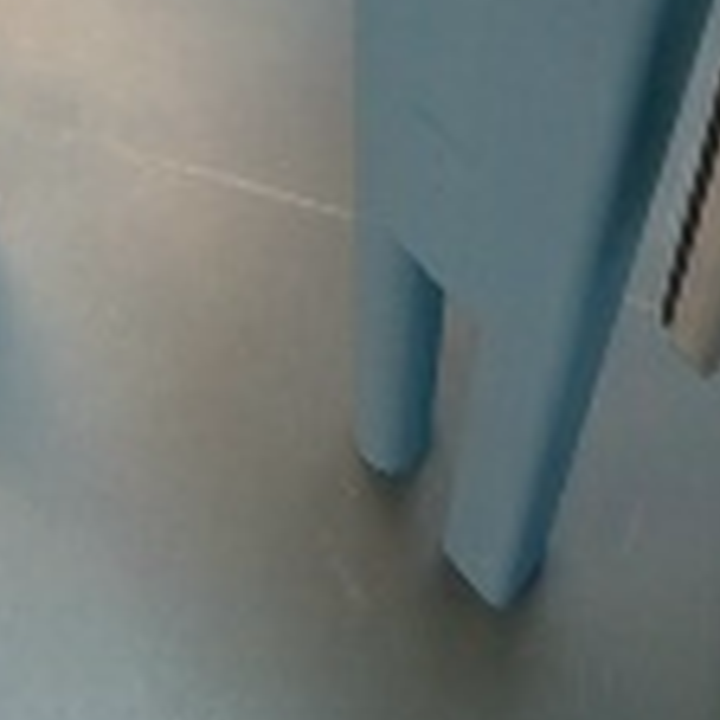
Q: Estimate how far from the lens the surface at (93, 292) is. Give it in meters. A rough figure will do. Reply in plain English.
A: Depth: 0.26 m.
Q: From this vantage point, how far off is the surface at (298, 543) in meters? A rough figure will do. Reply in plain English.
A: That's 0.24 m.
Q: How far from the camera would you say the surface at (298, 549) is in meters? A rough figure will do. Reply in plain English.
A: The camera is 0.24 m from the surface at (298, 549).
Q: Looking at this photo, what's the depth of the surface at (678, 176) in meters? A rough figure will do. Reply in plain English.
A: Depth: 0.28 m.
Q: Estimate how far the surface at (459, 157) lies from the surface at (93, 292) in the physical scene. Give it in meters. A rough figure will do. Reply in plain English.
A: That's roughly 0.14 m.
